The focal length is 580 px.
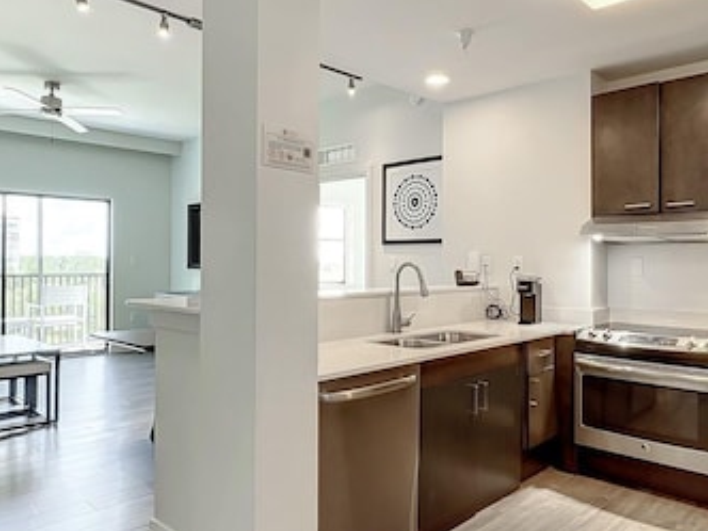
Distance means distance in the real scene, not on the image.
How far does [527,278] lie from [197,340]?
2.53 meters

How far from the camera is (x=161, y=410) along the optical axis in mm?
2542

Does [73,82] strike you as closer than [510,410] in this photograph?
No

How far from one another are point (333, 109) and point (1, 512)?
4186mm

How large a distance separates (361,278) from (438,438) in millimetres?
3132

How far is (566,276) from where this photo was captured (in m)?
3.85

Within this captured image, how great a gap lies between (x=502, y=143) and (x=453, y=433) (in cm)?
231

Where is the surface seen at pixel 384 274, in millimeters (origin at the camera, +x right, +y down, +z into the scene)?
(289, 77, 5250)

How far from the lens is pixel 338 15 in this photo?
9.83 feet

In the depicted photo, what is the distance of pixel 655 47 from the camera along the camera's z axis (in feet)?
10.9

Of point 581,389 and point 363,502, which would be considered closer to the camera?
point 363,502

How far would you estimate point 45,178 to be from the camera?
738cm

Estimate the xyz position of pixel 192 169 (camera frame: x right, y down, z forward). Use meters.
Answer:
(-2.24, -1.34, 8.11)

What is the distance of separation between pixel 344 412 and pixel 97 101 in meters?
5.49

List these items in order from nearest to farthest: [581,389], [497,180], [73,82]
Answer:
1. [581,389]
2. [497,180]
3. [73,82]

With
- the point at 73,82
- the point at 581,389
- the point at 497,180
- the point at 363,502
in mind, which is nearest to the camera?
the point at 363,502

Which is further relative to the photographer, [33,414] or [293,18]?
[33,414]

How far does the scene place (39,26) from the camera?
415 centimetres

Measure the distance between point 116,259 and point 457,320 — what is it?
581 centimetres

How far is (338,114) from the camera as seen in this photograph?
18.5 ft

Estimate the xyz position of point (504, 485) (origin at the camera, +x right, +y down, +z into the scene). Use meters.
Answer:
(0.80, 1.17, 3.07)

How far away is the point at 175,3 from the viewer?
9.13 feet

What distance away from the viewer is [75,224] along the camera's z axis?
783cm
